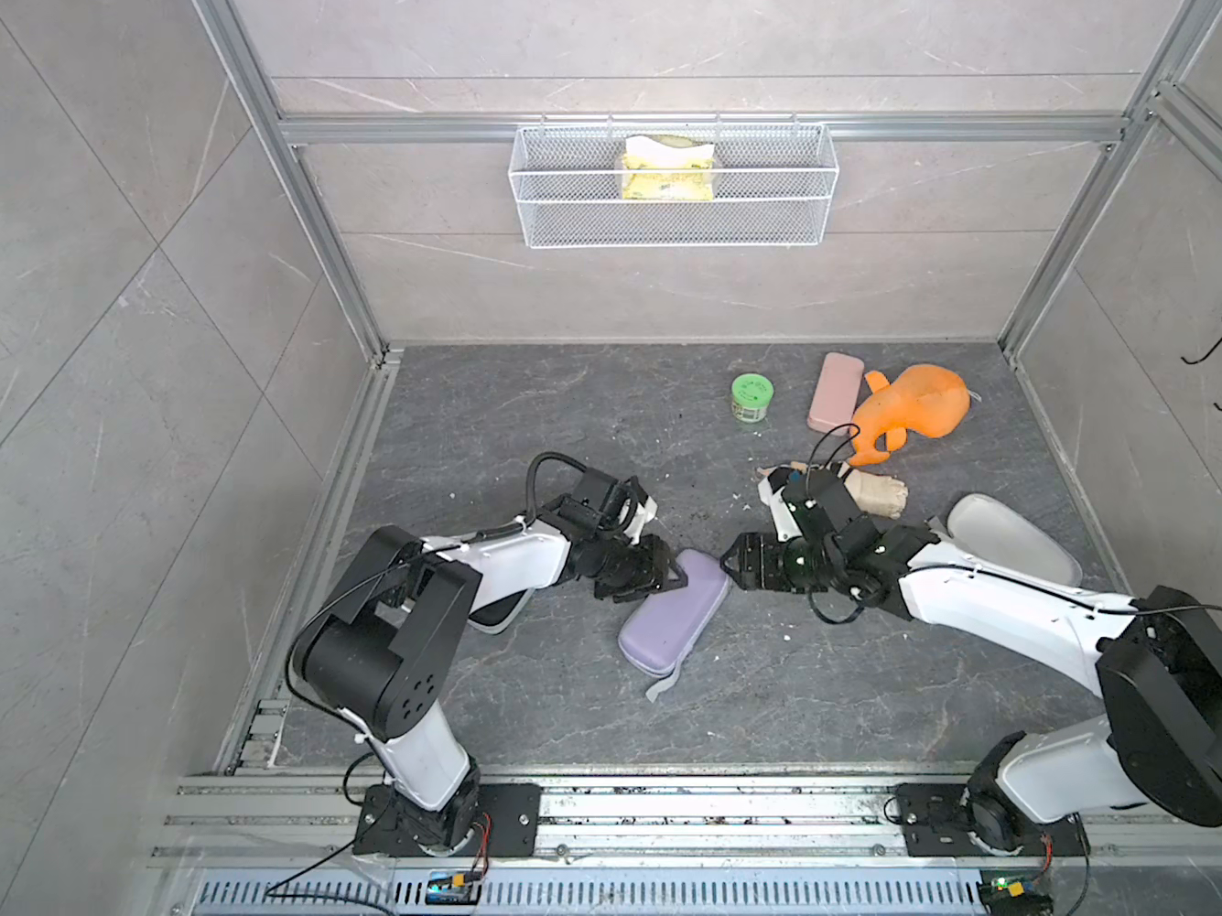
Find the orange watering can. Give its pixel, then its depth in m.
(932, 400), 1.056 m
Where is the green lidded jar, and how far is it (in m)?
(752, 393), 1.102 m
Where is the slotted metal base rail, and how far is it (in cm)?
(567, 851), 74.3 cm
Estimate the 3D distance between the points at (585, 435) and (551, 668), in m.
0.376
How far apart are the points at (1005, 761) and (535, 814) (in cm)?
50.2
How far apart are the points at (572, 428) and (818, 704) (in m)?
0.556
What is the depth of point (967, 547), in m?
0.985
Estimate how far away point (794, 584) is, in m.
0.766
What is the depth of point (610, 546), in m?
0.799
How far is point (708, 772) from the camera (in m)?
0.805
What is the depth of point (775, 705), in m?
0.837
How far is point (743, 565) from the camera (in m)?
0.780
